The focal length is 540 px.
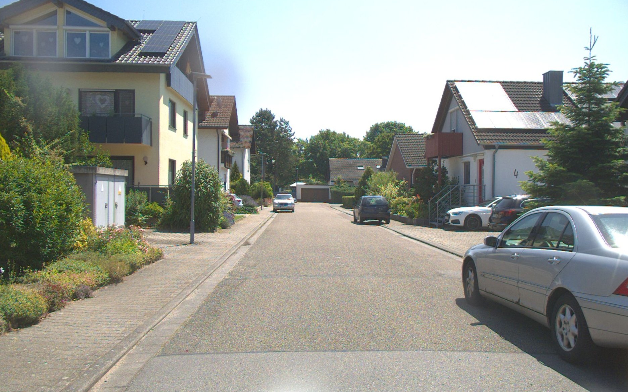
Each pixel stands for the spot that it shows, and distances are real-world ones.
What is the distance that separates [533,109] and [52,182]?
2408cm

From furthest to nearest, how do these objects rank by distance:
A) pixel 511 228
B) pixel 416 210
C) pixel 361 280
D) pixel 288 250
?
1. pixel 416 210
2. pixel 288 250
3. pixel 361 280
4. pixel 511 228

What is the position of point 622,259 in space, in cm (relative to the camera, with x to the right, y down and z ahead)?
(258, 51, 452)

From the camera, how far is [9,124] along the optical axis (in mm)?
15679

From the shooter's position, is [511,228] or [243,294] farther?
[243,294]

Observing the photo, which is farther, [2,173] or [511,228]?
[2,173]

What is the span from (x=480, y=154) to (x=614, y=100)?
12.9 metres

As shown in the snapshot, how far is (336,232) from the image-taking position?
68.2ft

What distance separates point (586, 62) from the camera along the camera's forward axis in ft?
43.2

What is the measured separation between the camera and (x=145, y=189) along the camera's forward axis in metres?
22.1

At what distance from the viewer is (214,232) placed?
19913mm

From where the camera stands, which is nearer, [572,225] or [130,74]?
[572,225]

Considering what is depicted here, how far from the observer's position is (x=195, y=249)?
14586 mm

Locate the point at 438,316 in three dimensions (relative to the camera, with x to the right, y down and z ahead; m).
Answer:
(1.57, 1.45, 6.85)

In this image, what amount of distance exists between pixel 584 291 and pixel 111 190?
1587cm

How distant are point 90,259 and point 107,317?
11.2 ft

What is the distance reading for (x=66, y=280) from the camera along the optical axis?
7713 millimetres

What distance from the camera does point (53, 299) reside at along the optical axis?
6824mm

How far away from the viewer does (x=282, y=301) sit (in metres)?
7.72

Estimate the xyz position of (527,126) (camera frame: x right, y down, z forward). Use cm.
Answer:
(1005, -309, 2544)

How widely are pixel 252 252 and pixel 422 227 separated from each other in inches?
491

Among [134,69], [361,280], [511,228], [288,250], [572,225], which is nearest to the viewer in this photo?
[572,225]

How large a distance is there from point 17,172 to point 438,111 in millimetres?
26391
